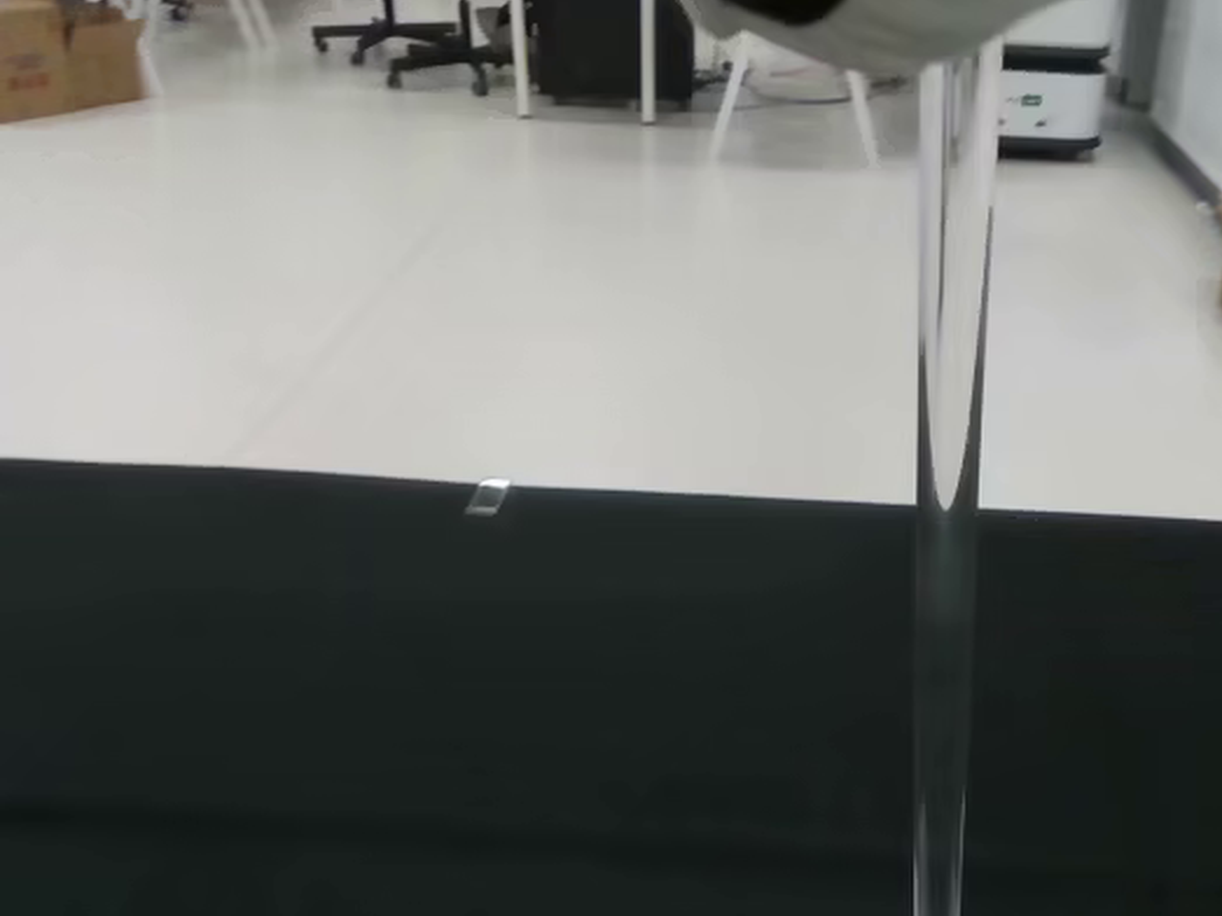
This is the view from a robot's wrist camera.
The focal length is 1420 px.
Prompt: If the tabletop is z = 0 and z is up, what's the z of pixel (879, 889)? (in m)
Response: 0.000 m

